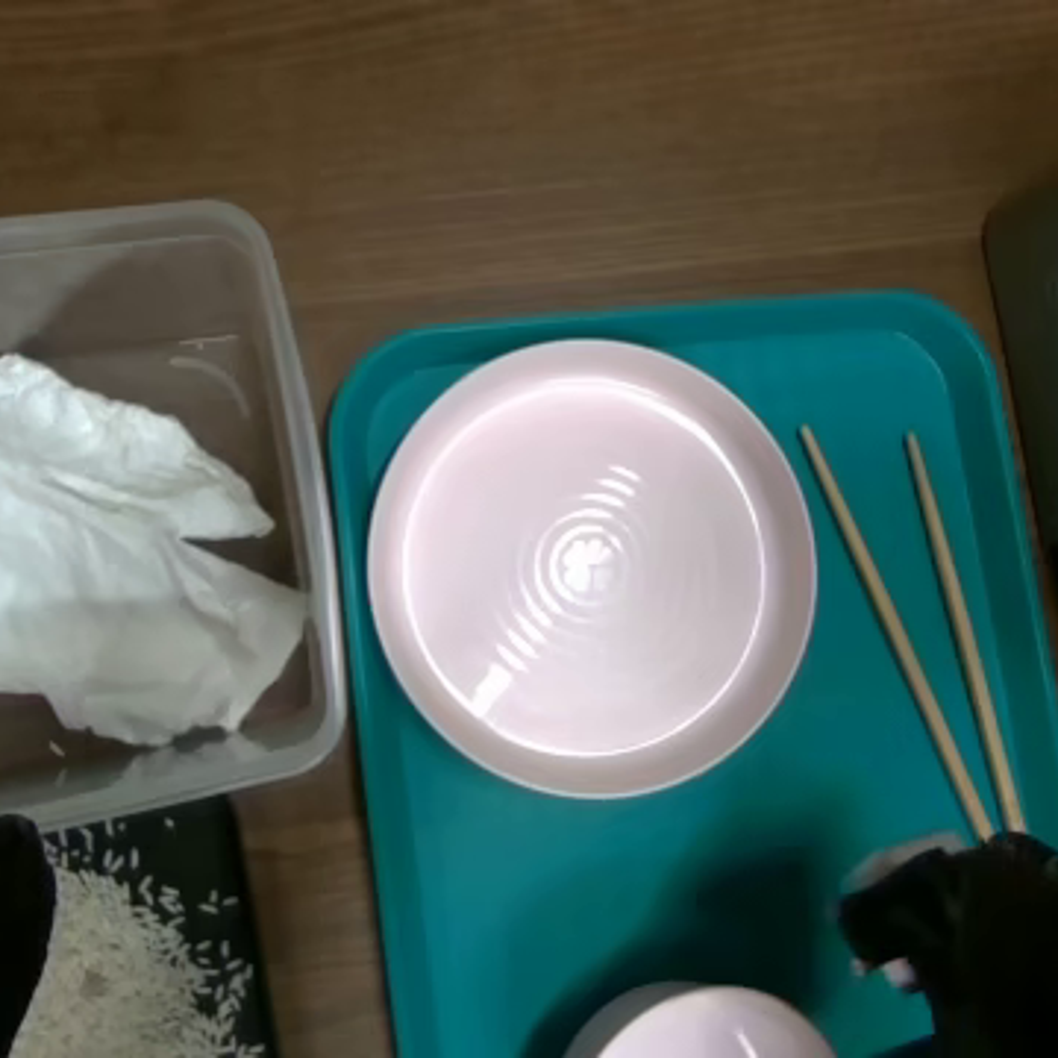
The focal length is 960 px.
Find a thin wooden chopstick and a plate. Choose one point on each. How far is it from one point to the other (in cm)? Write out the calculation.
Thin wooden chopstick: at (824, 474), depth ≈ 43.2 cm
Plate: at (589, 556), depth ≈ 40.4 cm
Offset in the image plane ≈ 11.5 cm
Depth offset = 43.2 - 40.4 = 2.8 cm
Straight-line distance = √(offset in the image plane² + depth offset²) = √(11.5² + 2.8²) = 11.8 cm
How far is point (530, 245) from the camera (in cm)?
43.1
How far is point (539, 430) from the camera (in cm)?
40.3
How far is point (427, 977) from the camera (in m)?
0.375
